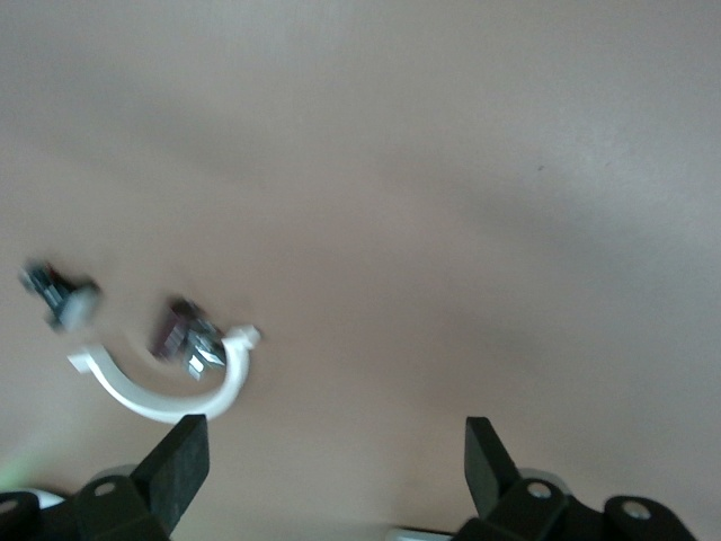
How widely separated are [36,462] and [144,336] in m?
0.26

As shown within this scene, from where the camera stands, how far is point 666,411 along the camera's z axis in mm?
461

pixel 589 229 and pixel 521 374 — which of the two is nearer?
pixel 589 229

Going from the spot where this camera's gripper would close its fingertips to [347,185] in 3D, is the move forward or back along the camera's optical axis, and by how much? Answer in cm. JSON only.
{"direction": "forward", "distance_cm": 21.4}

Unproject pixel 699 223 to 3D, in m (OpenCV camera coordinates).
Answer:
(0.291, -0.045, 0.375)

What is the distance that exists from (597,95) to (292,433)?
1.466 ft

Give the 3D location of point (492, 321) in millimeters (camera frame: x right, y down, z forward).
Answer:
(126, 45, 426)

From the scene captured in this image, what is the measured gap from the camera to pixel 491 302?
1.369 ft

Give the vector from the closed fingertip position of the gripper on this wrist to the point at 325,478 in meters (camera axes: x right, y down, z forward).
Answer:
(-0.037, 0.184, 0.363)

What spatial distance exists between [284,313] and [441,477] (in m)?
0.28

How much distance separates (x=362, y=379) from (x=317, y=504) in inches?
8.09

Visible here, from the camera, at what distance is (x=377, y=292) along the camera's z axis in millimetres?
420

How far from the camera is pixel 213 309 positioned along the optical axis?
0.44m

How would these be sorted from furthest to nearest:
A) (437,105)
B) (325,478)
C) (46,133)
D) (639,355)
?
(325,478)
(639,355)
(46,133)
(437,105)

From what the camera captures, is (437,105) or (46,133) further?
(46,133)

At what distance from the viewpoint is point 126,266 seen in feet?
1.39

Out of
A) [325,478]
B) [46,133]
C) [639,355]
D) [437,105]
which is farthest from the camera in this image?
[325,478]

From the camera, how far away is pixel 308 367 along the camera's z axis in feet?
1.51

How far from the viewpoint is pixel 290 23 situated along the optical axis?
32.9cm

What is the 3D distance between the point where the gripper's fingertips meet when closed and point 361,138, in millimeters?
264

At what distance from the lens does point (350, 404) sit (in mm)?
478

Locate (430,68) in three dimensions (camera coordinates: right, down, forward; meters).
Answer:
(0.052, -0.161, 0.337)

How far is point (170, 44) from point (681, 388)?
0.57m

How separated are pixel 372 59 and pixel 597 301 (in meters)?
0.30

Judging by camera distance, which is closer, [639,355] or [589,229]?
[589,229]

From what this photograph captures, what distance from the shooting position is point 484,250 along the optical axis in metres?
0.40

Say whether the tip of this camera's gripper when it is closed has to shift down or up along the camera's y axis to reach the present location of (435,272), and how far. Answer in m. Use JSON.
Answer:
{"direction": "up", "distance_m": 0.065}
